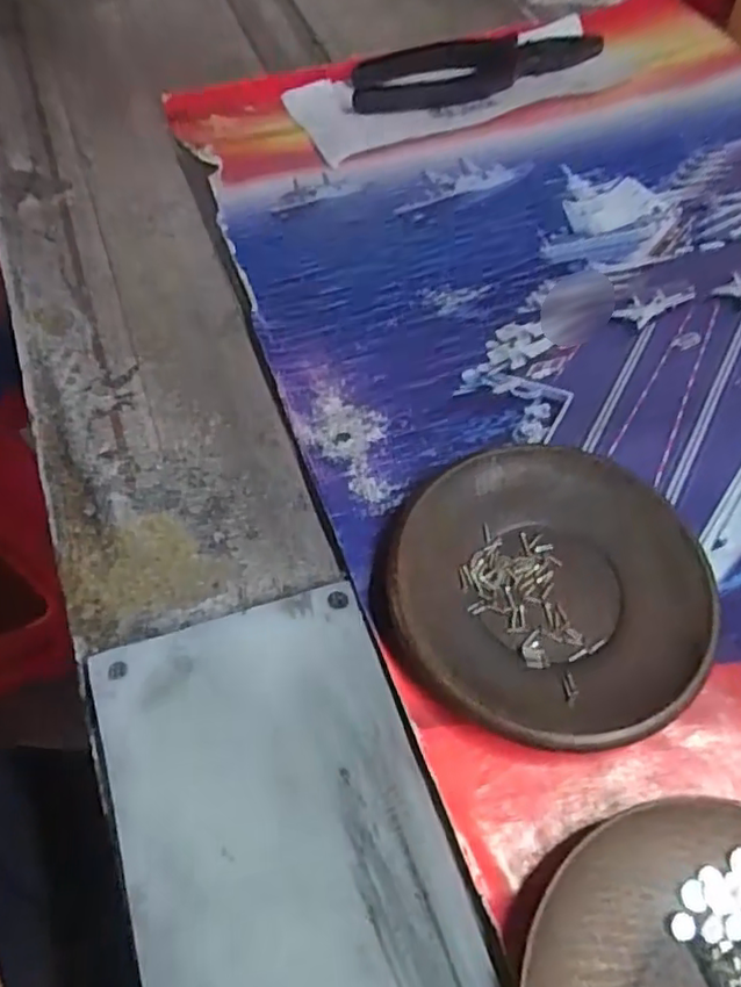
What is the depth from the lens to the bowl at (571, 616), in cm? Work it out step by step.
Edge pixels: (384, 598), (718, 598)
Actual size parallel to the image plane: about 12.1 cm
Size in pixels = 718 - 384 = 334 px
Focal length: about 720 px
Distance = focal length * actual size / size in pixels = 720 * 12.1 / 334 = 26.1 cm
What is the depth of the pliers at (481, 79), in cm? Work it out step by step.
Edge pixels: (352, 89), (603, 47)
Actual size parallel to the image plane: about 15.6 cm
Size in pixels = sqrt((603 - 352)^2 + (89 - 47)^2) = 254 px
Distance = focal length * actual size / size in pixels = 720 * 15.6 / 254 = 44.2 cm
